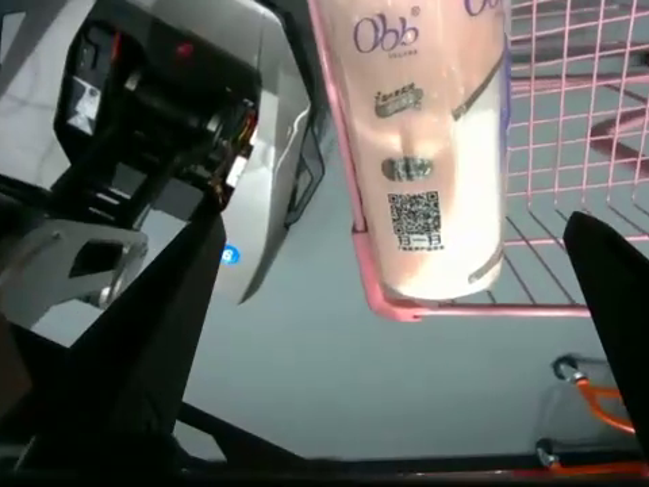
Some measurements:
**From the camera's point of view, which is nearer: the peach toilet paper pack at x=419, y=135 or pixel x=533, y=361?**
peach toilet paper pack at x=419, y=135

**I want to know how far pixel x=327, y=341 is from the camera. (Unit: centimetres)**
126.3

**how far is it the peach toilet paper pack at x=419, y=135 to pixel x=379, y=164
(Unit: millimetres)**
27

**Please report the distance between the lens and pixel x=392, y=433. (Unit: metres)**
1.541

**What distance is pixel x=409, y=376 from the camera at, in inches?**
52.0

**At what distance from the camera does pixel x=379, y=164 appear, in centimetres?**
22.7

